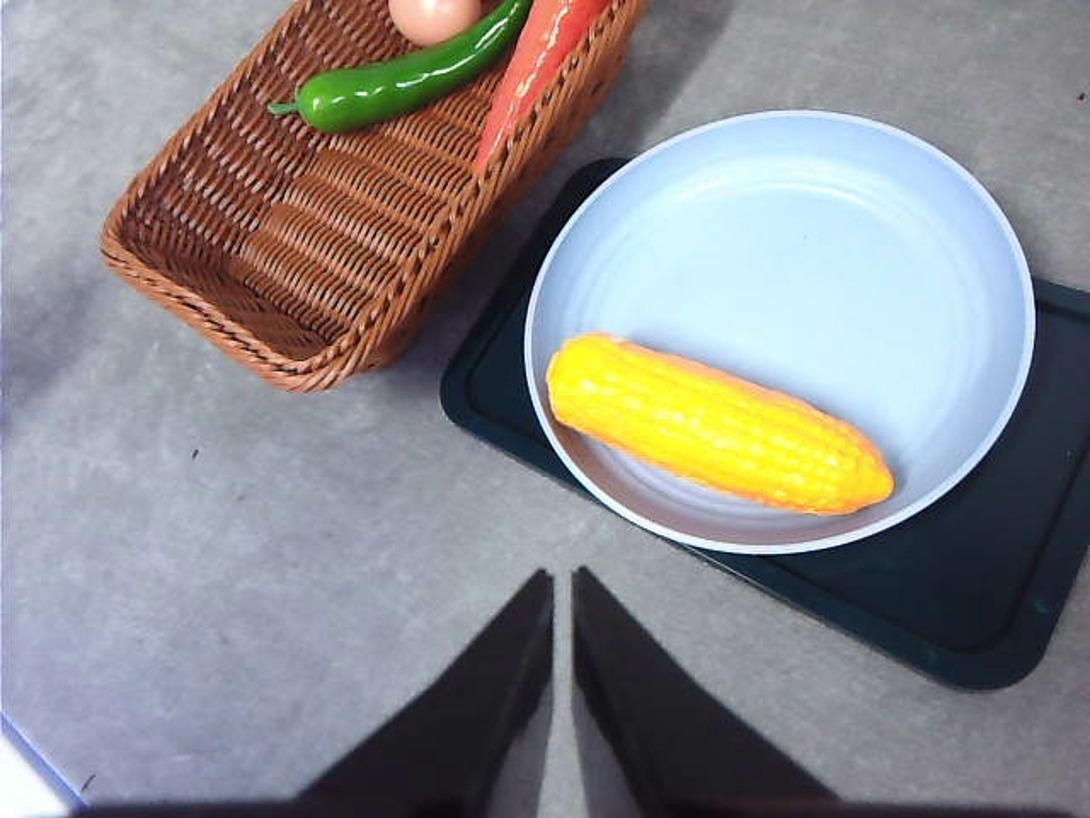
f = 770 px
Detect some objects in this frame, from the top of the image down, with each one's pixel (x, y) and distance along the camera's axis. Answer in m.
red chili pepper: [552, 28]; 0.356 m
green chili pepper: [338, 99]; 0.412 m
brown wicker basket: [310, 258]; 0.420 m
light blue plate: [850, 266]; 0.332 m
yellow corn cob: [700, 423]; 0.282 m
black tray: [971, 590]; 0.273 m

